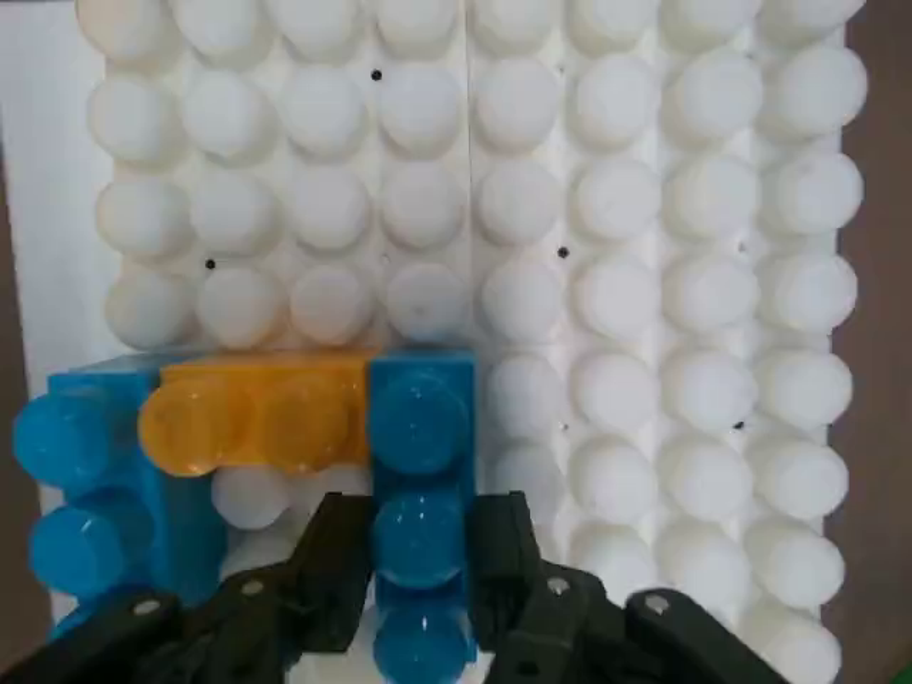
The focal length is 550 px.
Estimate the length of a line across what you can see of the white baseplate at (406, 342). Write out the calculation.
Physical size ≈ 28.9 cm
Opposite edges: (26, 342), (828, 342)
Size in pixels = 828 − 26 = 802 px
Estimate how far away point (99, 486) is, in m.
0.153
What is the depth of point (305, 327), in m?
0.181
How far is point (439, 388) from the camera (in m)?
0.144
